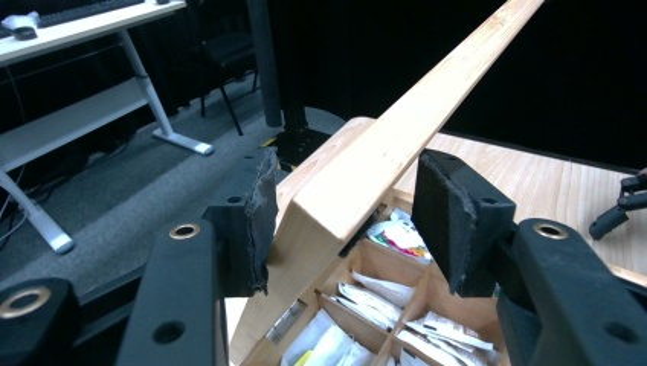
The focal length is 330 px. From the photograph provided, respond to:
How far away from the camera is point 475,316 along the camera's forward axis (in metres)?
0.272

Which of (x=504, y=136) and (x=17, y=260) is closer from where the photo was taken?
(x=504, y=136)

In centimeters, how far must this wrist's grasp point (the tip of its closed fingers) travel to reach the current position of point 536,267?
6.0

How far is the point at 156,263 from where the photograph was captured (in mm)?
63

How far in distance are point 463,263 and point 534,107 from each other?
984mm

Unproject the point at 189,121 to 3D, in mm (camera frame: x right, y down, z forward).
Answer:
(-872, -406, 2158)

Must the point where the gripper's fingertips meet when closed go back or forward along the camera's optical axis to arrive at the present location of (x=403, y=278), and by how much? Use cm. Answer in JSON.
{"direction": "forward", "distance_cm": 18.9}

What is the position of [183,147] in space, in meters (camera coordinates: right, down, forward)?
(-0.805, -0.209, 1.905)

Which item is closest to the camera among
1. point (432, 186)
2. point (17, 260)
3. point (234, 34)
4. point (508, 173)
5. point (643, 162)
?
point (432, 186)

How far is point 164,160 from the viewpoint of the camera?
5.999ft

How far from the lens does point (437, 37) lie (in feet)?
3.406

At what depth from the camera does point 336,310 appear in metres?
0.266

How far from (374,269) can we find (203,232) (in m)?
0.266

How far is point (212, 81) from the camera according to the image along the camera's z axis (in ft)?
7.802

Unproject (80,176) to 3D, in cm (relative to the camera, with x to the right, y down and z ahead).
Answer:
(-133.3, -3.9, 179.9)

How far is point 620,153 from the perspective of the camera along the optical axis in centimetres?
82.7

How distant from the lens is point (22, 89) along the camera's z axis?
153.7cm

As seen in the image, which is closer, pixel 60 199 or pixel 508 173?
pixel 508 173

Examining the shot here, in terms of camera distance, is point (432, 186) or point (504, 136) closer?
point (432, 186)

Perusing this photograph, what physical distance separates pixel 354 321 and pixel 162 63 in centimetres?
228.1

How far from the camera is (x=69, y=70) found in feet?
5.427

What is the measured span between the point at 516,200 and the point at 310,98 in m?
1.214

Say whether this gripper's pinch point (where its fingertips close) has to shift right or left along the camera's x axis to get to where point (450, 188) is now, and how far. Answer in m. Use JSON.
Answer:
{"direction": "right", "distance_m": 0.024}

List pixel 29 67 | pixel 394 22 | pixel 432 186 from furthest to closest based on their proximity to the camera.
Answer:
1. pixel 29 67
2. pixel 394 22
3. pixel 432 186

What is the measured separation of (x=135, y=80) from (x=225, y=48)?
52.1cm

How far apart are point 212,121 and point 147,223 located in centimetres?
88.7

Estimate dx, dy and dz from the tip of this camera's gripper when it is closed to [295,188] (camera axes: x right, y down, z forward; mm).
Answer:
(-52, 6, 388)
